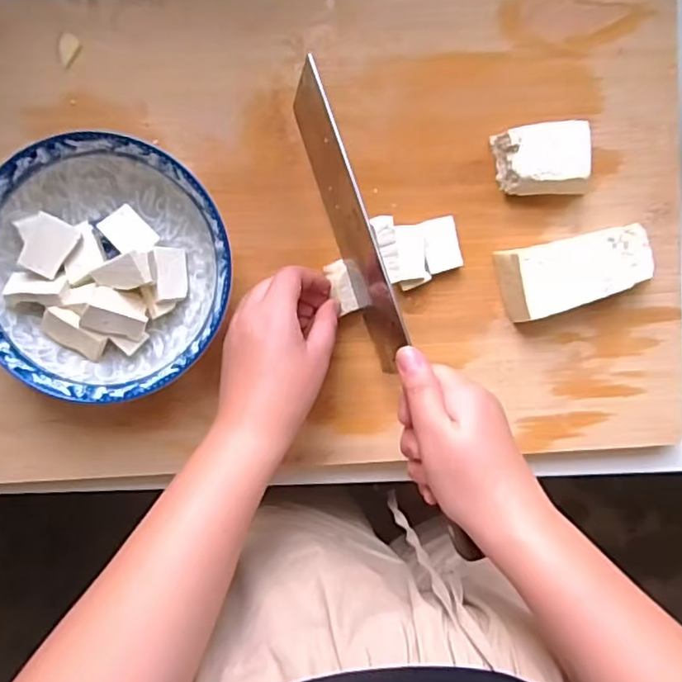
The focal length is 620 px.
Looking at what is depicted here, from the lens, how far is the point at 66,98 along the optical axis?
18.31 inches

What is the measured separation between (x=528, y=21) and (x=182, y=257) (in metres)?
0.32

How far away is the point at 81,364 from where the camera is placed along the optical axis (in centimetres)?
44.9

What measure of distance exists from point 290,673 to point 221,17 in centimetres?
44.7

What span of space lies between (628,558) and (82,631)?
48.12 inches

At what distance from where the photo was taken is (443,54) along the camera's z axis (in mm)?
477

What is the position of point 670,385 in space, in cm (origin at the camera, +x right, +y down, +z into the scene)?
(26.1, 3.5, 50.1)

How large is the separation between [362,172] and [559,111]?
159 millimetres

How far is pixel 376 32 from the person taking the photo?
0.48 m

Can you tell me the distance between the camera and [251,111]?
475mm

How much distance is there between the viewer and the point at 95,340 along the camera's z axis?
0.44 m

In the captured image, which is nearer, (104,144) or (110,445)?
(104,144)

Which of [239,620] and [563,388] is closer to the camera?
[239,620]

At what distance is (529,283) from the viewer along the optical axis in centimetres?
46.3

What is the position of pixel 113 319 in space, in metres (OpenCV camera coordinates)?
(-0.159, -0.015, 0.432)

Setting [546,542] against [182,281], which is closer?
[546,542]

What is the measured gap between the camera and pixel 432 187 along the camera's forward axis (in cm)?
48.5

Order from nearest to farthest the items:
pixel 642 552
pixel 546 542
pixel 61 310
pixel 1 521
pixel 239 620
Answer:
pixel 546 542, pixel 239 620, pixel 61 310, pixel 1 521, pixel 642 552

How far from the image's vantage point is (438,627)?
0.35 meters

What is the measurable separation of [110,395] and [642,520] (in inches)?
46.43

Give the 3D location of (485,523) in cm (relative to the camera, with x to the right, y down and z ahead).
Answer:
(7.8, 9.9, 33.7)

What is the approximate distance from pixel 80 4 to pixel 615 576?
1.682 ft

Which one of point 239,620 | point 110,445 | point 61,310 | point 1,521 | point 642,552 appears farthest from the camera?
point 642,552
